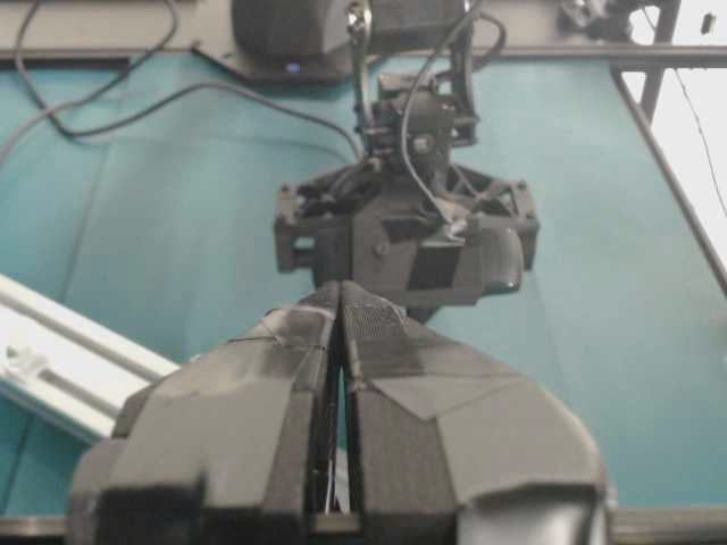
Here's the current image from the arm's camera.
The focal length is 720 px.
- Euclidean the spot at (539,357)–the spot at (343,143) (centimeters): 26
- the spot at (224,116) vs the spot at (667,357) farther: spot at (224,116)
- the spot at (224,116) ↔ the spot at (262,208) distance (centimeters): 13
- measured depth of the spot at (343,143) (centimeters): 62
